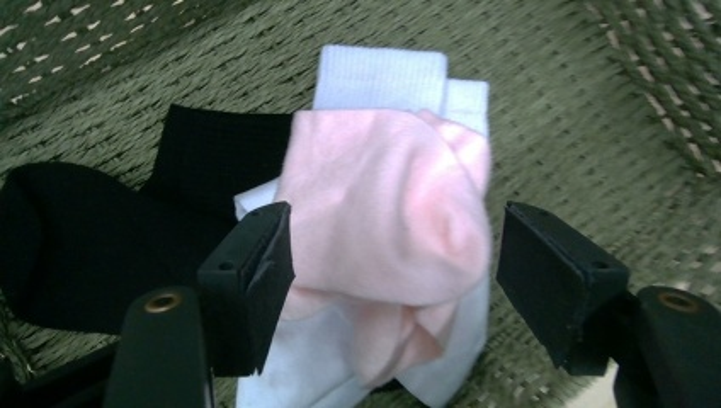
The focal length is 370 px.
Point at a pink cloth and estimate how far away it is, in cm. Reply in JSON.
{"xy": [386, 169], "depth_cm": 13.9}
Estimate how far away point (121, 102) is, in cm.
19.6
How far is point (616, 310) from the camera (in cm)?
6.8
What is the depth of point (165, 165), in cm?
18.6
